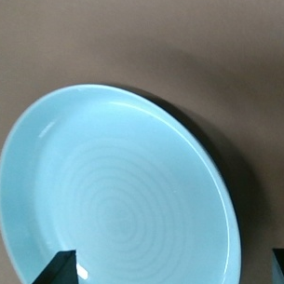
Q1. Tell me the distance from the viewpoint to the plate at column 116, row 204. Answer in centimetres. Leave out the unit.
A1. 24.8

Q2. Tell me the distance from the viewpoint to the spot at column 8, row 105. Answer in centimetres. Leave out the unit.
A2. 28.9

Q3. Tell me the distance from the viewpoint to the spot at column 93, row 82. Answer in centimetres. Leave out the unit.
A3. 24.6

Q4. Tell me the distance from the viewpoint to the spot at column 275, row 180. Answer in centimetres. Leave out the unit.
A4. 19.4

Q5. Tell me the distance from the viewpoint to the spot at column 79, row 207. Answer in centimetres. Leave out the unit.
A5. 26.7

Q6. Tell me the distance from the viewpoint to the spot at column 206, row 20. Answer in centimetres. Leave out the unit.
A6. 19.7

